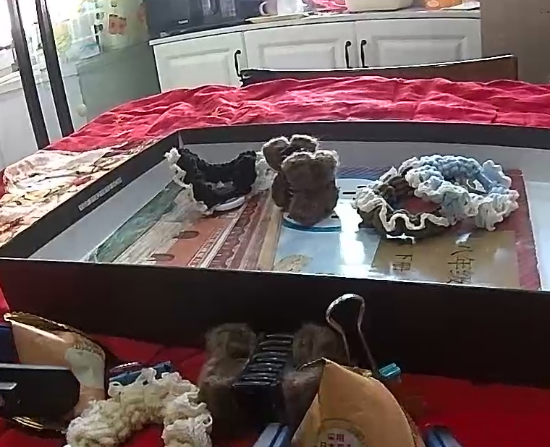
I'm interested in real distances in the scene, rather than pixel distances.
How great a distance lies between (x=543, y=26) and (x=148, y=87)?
1.69 meters

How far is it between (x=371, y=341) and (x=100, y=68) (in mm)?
2199

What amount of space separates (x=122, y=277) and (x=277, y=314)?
0.248 feet

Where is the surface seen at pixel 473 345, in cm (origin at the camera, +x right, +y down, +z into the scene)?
(7.0, 4.2, 17.8)

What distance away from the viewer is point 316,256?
11.16 inches

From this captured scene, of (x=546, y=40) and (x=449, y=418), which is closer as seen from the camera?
(x=449, y=418)

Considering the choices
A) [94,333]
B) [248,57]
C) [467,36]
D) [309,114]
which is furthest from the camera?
[248,57]

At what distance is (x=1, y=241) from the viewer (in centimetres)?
41.4

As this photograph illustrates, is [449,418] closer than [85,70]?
Yes

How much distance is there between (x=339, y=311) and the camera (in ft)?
0.61

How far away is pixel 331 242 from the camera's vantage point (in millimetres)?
295

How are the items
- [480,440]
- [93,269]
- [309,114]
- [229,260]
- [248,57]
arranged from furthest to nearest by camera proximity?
[248,57] > [309,114] > [229,260] > [93,269] > [480,440]

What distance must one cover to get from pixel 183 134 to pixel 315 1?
1763 mm

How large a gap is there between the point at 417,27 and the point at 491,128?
5.034 feet

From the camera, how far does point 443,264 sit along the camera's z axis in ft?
0.83

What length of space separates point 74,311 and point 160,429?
10.2cm

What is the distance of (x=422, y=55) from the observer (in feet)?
5.72

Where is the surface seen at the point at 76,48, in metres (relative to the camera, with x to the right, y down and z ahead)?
(-0.821, -0.730, 2.024)

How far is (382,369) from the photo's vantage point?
183 millimetres

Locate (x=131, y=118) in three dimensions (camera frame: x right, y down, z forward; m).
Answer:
(-0.199, -0.148, 0.719)

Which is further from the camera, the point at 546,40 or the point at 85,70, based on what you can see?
the point at 85,70

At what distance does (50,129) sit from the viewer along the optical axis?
1.95m

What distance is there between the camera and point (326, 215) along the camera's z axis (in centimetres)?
32.2
